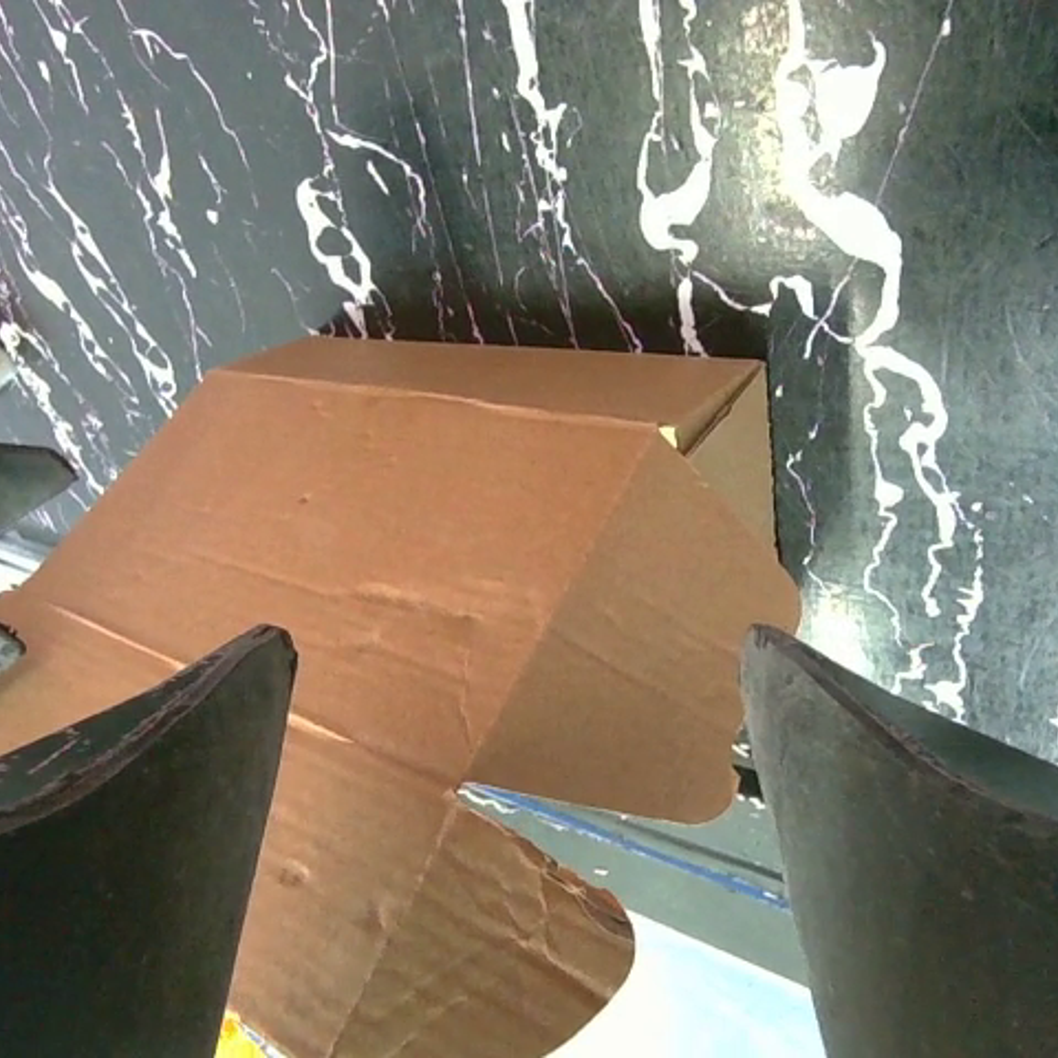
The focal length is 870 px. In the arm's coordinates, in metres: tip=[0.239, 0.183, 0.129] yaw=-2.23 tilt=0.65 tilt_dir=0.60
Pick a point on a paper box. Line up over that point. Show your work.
Paper box: pixel (508, 545)
Going straight down, the gripper lands at: (687, 479)
Gap right in the image ≈ -0.025 m
Gap up in the image ≈ -0.009 m
Image right, in the arm's axes = (cos(yaw), sin(yaw)) = (cos(-2.23), sin(-2.23)) = (-0.612, -0.790)
Image up, in the arm's axes = (-sin(yaw), cos(yaw)) = (0.790, -0.612)
Move = gap right × image right + gap up × image up = -0.025 × (-0.612, -0.790) + (-0.009) × (0.790, -0.612) = (0.008, 0.025) m
Goal = tip + move = (0.239, 0.183) + (0.008, 0.025) = (0.247, 0.208) m
Distance to move = √(0.008² + 0.025²) = 0.026 m
Lined up before the move (within 0.02 m)? 0.026 ≥ 0.02, so no
